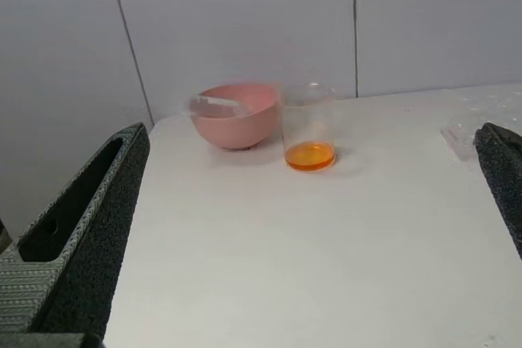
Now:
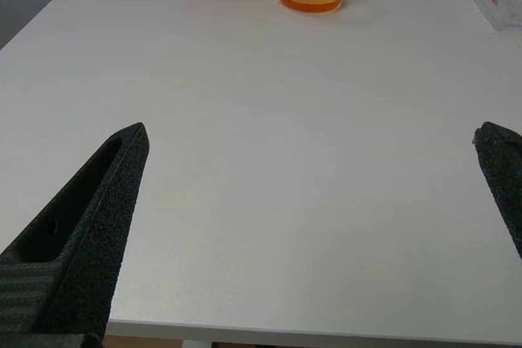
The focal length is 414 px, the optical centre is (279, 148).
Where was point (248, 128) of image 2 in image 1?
[274, 281]
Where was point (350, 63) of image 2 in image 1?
[347, 211]
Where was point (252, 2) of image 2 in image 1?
[265, 168]
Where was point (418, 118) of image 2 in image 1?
[404, 253]
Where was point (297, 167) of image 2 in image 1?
[314, 310]
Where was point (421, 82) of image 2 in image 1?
[404, 220]
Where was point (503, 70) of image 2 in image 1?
[469, 198]
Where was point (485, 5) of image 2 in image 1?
[450, 140]
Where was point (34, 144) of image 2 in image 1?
[117, 317]
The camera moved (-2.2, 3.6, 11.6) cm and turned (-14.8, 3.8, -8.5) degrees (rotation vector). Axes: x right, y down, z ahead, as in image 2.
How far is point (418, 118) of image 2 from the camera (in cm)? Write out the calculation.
Match in image 1: (404, 253)
Lens distortion: small
With the camera's turn undone = (404, 253) rotated by (14.8, -3.8, 8.5) degrees = (363, 158)
Disparity in x = 363 - 418 = -55 px
Pixels from centre = 363 - 279 = 84 px
Depth = (focal length × move right - pixels from centre × move ahead) / disparity = (414 × (-2.2) - 84 × 11.6) / (-55) = (-910.8 - 974.4) / (-55) = -1885.2 / (-55) = 34.3 cm
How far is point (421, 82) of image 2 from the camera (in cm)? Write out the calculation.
Match in image 1: (404, 220)
Lens distortion: small
With the camera's turn undone = (404, 220) rotated by (14.8, -3.8, 8.5) degrees = (369, 127)
Disparity in x = 369 - 421 = -52 px
Pixels from centre = 369 - 279 = 90 px
Depth = (focal length × move right - pixels from centre × move ahead) / disparity = (414 × (-2.2) - 90 × 11.6) / (-52) = (-910.8 - 1044) / (-52) = -1954.8 / (-52) = 37.6 cm
